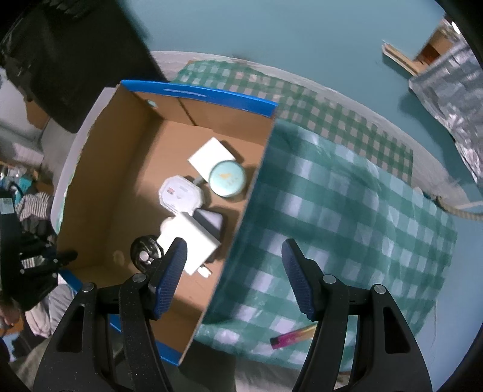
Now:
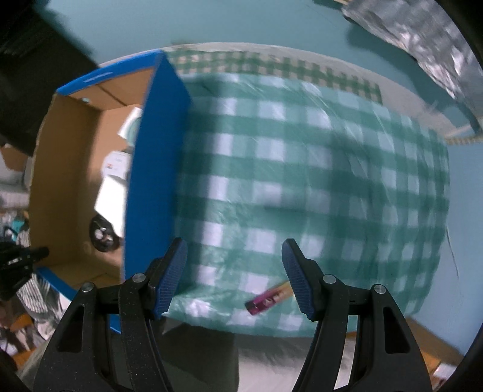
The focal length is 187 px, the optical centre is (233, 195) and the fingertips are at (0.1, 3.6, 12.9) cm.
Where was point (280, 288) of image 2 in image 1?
[303, 332]
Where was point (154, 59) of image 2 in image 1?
[271, 111]
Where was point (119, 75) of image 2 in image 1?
[212, 102]
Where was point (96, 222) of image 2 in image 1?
[143, 243]
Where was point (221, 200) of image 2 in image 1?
[278, 256]
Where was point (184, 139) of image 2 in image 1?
[258, 190]
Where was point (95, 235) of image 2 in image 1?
[139, 255]
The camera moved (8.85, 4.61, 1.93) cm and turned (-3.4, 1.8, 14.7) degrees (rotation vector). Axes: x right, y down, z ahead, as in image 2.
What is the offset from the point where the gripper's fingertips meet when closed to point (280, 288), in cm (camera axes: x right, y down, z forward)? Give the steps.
Match in image 1: (303, 332)
Lens distortion: too large to triangulate
Depth ≈ 21.2 cm
Right of the camera ≈ 6.0 cm
Down from the camera ≈ 11.9 cm
From the fingertips = (right, down, depth) - fingertips = (6.0, 11.9, 21.2) - (0.1, 3.6, 12.9) = (5.9, 8.3, 8.3) cm
Is that point where the fingertips would close? no
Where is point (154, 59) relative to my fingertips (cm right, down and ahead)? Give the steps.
Match in image 1: (271, 111)
Lens distortion: too large to triangulate
Depth ≈ 15.1 cm
Right of the camera ≈ -8.8 cm
Down from the camera ≈ -15.0 cm
From the fingertips = (right, down, depth) - fingertips = (-8.8, -15.0, 15.1) - (0.1, 3.6, 12.9) = (-8.9, -18.6, 2.2) cm
Is that point where the fingertips would close? no
